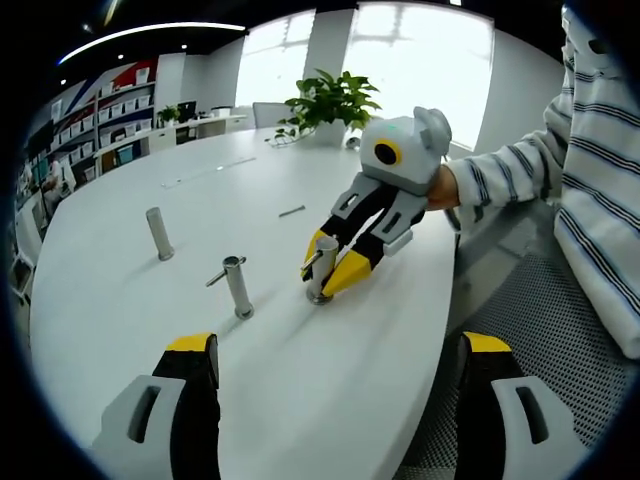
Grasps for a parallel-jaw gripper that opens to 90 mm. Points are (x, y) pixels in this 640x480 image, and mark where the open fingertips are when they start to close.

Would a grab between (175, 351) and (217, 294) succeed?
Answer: No

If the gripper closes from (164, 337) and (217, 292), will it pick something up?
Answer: No

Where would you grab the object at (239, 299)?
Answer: [[220, 283], [255, 294]]

